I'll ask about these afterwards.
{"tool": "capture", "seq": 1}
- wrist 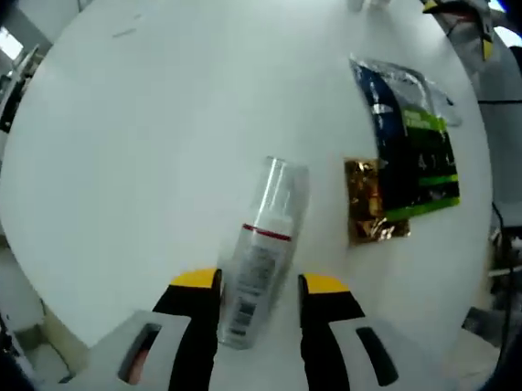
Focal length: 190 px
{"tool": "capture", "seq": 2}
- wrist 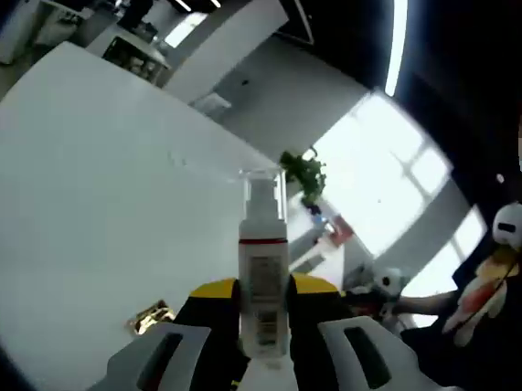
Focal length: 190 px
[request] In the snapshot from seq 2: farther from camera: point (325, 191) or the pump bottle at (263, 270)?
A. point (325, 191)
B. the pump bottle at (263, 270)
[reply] A. point (325, 191)
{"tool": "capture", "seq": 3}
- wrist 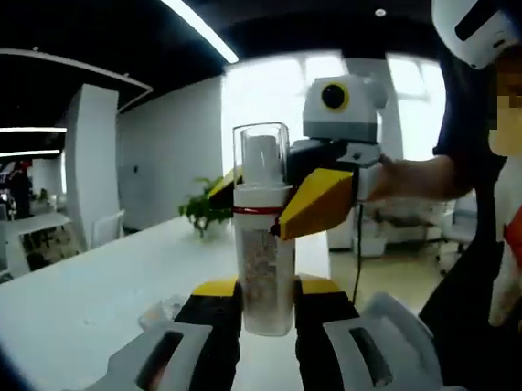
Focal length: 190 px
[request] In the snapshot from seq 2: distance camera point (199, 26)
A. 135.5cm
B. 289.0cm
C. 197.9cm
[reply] C. 197.9cm
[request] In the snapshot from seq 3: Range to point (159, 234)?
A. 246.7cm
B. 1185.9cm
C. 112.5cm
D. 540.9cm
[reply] C. 112.5cm
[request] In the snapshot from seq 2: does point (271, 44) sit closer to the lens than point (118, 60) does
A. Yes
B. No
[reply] B. No
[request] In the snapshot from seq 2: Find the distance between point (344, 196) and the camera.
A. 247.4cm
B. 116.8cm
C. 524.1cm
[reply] A. 247.4cm
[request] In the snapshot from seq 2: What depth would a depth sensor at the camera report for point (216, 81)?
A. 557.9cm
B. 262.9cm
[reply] B. 262.9cm
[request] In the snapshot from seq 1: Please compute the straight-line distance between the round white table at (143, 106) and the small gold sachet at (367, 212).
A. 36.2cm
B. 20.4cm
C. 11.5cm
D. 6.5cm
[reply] B. 20.4cm
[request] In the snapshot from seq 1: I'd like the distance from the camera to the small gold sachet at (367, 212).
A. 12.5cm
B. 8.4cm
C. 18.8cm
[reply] A. 12.5cm
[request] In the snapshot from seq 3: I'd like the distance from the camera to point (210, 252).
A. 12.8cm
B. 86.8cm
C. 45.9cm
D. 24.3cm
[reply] B. 86.8cm
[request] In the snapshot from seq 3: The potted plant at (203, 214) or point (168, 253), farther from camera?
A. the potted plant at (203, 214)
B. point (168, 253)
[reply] A. the potted plant at (203, 214)
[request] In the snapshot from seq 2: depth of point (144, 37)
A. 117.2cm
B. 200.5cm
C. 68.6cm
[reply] B. 200.5cm
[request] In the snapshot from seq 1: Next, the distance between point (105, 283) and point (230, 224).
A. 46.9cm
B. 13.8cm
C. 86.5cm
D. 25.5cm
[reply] B. 13.8cm
